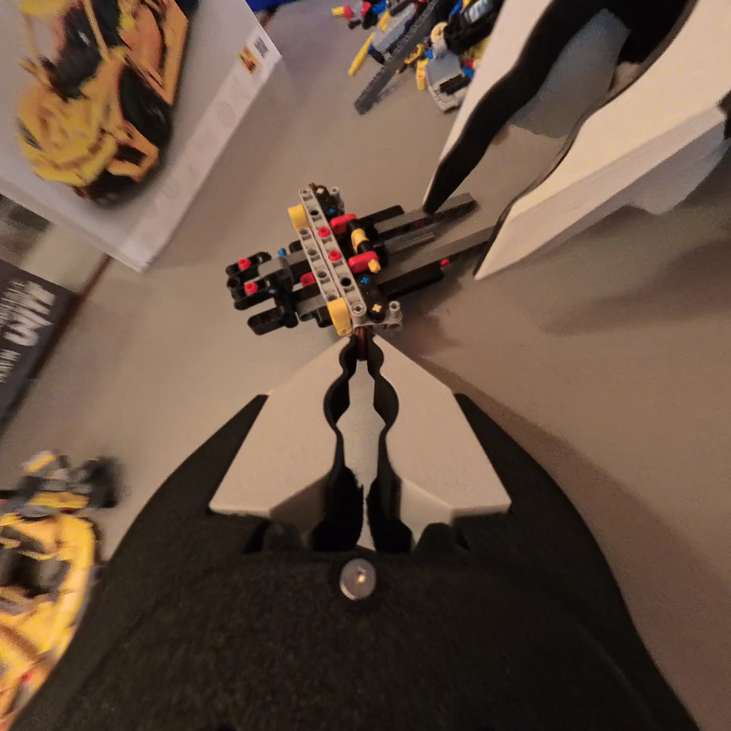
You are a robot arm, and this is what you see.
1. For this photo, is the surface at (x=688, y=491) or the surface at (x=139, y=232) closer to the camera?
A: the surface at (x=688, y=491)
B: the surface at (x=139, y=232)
A: the surface at (x=688, y=491)
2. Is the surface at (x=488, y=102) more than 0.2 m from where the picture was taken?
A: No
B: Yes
A: No
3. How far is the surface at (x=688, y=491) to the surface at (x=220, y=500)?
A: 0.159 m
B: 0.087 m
A: 0.159 m
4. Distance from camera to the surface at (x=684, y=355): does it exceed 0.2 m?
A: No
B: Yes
A: No
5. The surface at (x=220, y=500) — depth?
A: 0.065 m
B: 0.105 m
A: 0.065 m
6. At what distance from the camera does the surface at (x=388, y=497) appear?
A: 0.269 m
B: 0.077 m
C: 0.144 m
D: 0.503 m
B: 0.077 m
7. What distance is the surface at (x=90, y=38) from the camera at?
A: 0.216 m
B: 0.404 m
A: 0.216 m
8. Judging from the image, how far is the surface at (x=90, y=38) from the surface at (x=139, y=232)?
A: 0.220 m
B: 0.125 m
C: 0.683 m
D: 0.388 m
B: 0.125 m
